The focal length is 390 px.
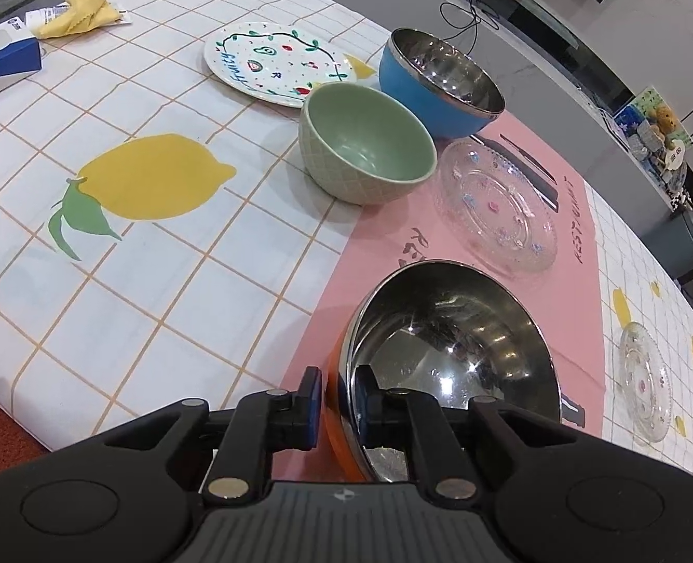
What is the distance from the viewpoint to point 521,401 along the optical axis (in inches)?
7.44

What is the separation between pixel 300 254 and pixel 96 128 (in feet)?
0.561

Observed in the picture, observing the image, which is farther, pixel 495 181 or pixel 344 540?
pixel 495 181

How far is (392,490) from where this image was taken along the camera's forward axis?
2.35 inches

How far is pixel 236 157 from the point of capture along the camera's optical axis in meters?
0.249

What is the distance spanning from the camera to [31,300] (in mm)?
153

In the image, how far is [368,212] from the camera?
275mm

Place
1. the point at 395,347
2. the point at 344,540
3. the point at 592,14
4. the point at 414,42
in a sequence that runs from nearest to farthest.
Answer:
the point at 344,540 → the point at 395,347 → the point at 414,42 → the point at 592,14

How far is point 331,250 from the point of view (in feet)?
0.811

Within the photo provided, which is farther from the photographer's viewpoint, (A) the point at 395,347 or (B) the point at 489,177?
(B) the point at 489,177

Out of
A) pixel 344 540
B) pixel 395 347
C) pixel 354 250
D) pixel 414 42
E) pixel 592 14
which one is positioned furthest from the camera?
pixel 592 14

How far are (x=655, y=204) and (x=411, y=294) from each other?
1771 millimetres

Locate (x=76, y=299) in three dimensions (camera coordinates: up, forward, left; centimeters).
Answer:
(-0.9, 16.6, 14.0)

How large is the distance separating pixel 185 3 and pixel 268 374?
39.8cm

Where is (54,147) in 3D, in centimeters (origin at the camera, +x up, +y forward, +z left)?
(8.9, 19.2, 19.4)

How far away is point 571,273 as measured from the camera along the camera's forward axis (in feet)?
1.204

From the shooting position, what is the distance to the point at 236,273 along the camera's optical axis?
21.3 cm

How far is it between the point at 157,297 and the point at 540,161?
47.9 cm

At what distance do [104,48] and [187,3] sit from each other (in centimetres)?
13.1

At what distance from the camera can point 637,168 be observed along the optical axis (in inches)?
48.55

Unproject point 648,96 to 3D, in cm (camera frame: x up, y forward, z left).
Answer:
(80.8, 115.6, -131.9)

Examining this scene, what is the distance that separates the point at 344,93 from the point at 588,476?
10.49 inches
